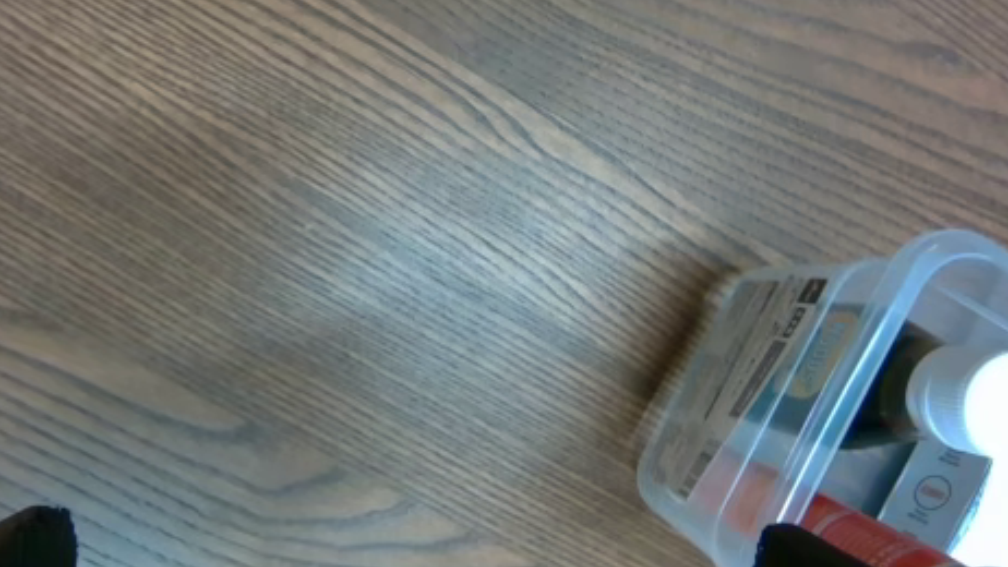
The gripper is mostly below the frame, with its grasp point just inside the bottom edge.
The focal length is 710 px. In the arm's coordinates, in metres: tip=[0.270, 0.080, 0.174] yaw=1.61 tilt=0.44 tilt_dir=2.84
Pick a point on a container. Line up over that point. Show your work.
Container: pixel (749, 419)
Where the gripper would land: (332, 366)
Error right in the picture ~ 0.133 m
Error up in the picture ~ -0.009 m
Picture right, in the arm's axes = (cos(yaw), sin(yaw)) = (cos(1.61), sin(1.61)) = (-0.039, 0.999)
Picture up, in the arm's axes = (-sin(yaw), cos(yaw)) = (-0.999, -0.039)
Move = error right * picture right + error up * picture up = 0.133 * (-0.039, 0.999) + (-0.009) * (-0.999, -0.039) = (0.004, 0.133) m
New position = tip + move = (0.270, 0.080) + (0.004, 0.133) = (0.274, 0.213) m
Distance to move = sqrt(0.004**2 + 0.133**2) = 0.133 m
Already lined up (within 0.02 m)? 0.133 >= 0.02, so no
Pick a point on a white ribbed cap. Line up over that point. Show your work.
White ribbed cap: pixel (982, 393)
Where the gripper would land: (332, 366)
Error right in the picture ~ 0.166 m
Error up in the picture ~ 0.007 m, ignoring height (the point only appears below the landing spot because of the viewpoint)
Picture right, in the arm's axes = (cos(yaw), sin(yaw)) = (cos(1.61), sin(1.61)) = (-0.039, 0.999)
Picture up, in the arm's axes = (-sin(yaw), cos(yaw)) = (-0.999, -0.039)
Move = error right * picture right + error up * picture up = 0.166 * (-0.039, 0.999) + 0.007 * (-0.999, -0.039) = (-0.013, 0.166) m
New position = tip + move = (0.270, 0.080) + (-0.013, 0.166) = (0.257, 0.246) m
Distance to move = sqrt((-0.013)**2 + 0.166**2) = 0.167 m
Already lined up (within 0.02 m)? 0.167 >= 0.02, so no
